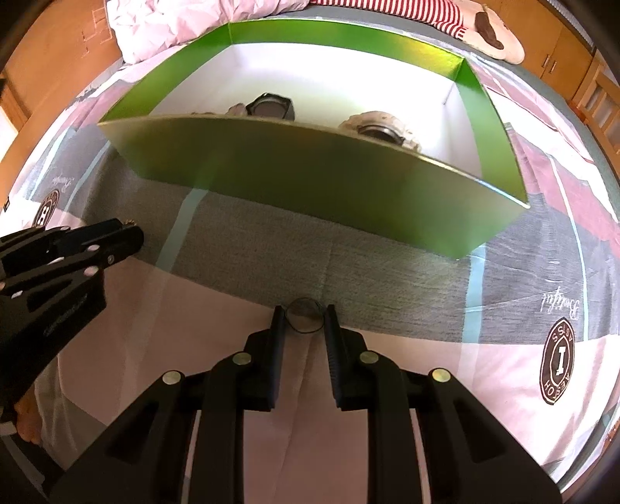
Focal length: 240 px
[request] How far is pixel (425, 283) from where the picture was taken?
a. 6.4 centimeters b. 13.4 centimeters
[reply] b
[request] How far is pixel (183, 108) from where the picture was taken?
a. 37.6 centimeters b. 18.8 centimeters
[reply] b
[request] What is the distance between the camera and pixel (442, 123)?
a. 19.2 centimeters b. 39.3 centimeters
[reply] a
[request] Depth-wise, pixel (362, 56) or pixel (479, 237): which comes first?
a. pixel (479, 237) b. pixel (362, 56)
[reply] a
